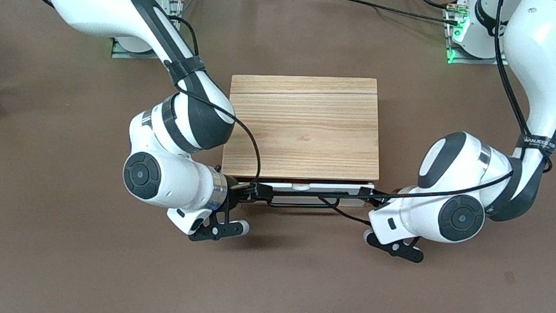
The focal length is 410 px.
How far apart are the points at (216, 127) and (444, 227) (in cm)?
37.8
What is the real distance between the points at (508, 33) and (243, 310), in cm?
80.6
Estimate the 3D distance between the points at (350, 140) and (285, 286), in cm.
39.9
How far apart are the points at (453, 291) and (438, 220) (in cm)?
51.6
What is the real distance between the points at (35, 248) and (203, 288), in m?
0.458
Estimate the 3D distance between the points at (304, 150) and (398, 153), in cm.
34.9
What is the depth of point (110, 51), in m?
1.280
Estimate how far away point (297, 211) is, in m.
1.103
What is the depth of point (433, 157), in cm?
64.9
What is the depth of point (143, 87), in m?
1.235
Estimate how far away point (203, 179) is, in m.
0.704
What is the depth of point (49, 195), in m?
1.123
